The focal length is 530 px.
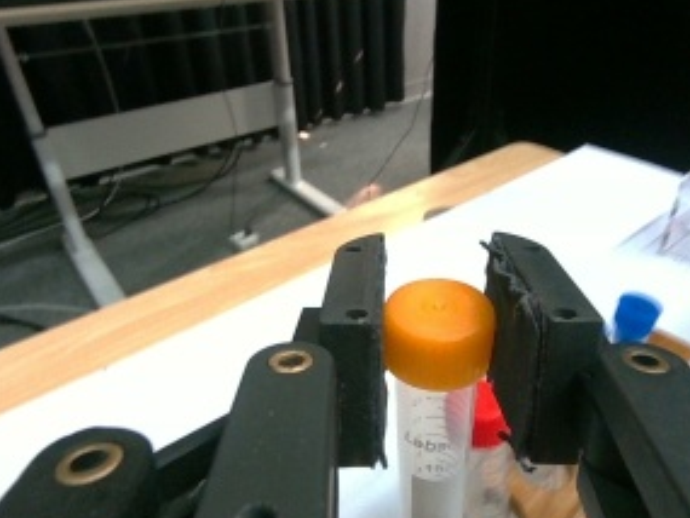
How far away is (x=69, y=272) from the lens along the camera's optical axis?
1.608 m

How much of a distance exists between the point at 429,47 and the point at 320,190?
49.86 inches

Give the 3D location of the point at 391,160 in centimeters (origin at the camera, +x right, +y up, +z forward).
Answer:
(19.7, 41.1, 219.8)

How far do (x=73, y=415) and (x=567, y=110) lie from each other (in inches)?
51.12

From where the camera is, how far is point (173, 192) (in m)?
2.002

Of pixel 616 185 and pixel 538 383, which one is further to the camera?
pixel 616 185

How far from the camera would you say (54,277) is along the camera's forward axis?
5.208 ft

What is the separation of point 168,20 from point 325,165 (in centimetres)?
75.8

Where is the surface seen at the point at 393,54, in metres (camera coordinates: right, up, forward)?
(0.244, 1.011, 2.582)

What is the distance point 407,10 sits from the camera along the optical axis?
257.2 centimetres

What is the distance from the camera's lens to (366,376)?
77 millimetres

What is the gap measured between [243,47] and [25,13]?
4.081ft

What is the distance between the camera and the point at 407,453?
10.2 cm

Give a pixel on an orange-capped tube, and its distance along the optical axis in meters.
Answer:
[437, 335], 0.084 meters

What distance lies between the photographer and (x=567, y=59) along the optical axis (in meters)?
1.246

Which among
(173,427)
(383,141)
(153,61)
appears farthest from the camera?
(383,141)

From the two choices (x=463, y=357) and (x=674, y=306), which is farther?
(x=674, y=306)

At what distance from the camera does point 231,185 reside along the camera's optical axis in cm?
204.9
